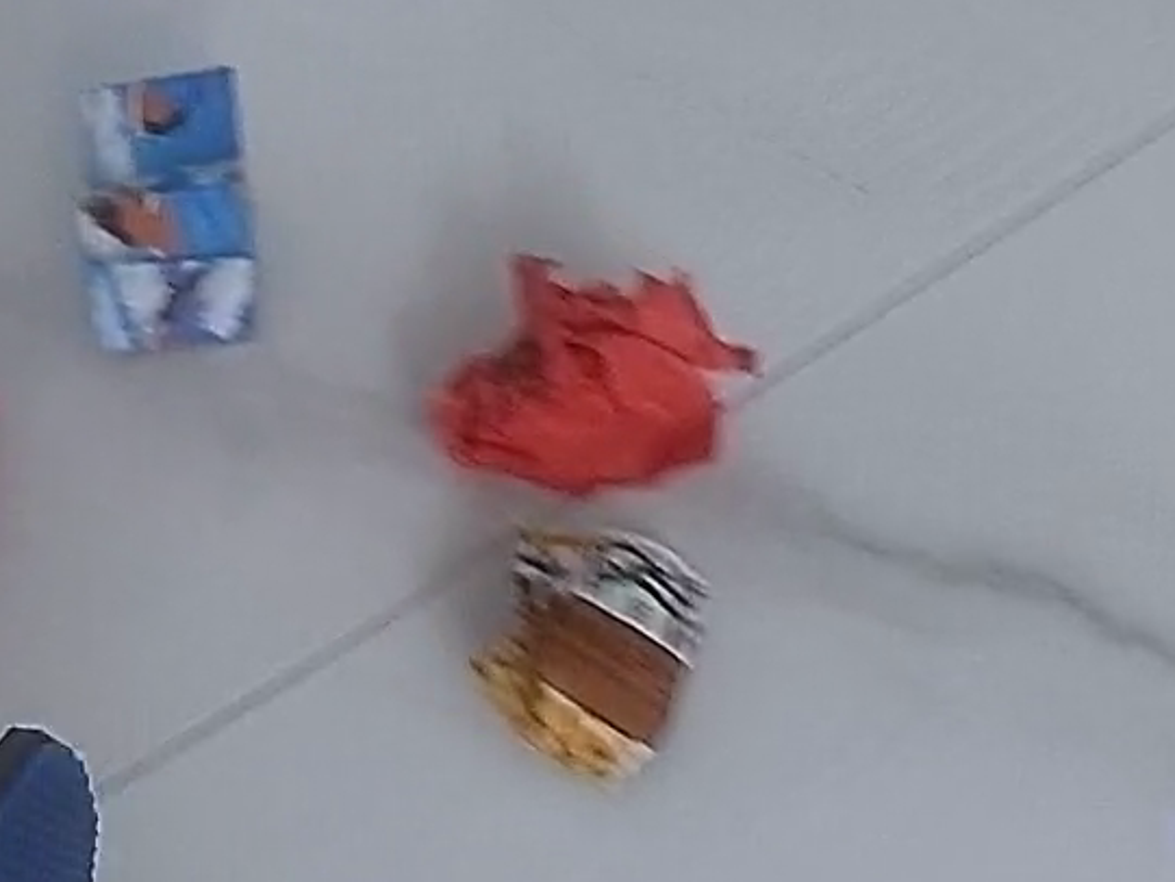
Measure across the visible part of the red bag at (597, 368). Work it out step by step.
Physical size ~ 5.7 cm
Edges: (564, 491), (619, 290)
Size in pixels = sqrt((619 - 564)**2 + (491 - 290)**2) = 208 px
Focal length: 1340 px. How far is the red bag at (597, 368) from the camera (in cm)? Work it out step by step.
Depth = focal length * physical size / size in pixels = 1340 * 5.7 / 208 = 36.7 cm
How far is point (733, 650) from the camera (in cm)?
34.7
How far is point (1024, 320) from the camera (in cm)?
41.9
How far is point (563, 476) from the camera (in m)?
0.367
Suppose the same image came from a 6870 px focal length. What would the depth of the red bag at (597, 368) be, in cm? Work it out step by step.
Depth = focal length * physical size / size in pixels = 6870 * 5.7 / 208 = 188.3 cm
